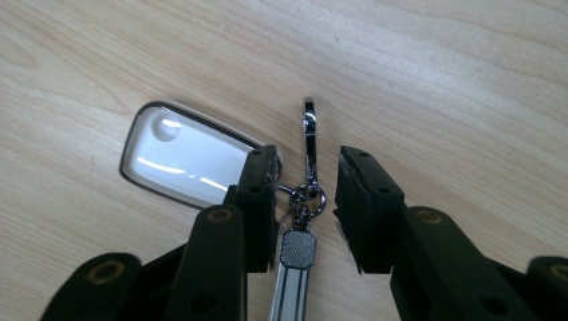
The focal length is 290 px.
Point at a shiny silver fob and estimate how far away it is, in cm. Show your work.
Pixel: (182, 161)
Endpoints: (167, 197), (204, 116)
Size in pixels = √((204 − 167)² + (197 − 116)²) = 89 px
Real size ≈ 4.1 cm
Depth = focal length × real size / size in pixels = 290 × 4.1 / 89 = 13.4 cm
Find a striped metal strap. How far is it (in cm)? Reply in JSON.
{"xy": [292, 274], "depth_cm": 11.9}
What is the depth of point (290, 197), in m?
0.14
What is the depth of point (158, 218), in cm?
14.3
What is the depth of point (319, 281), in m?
0.15
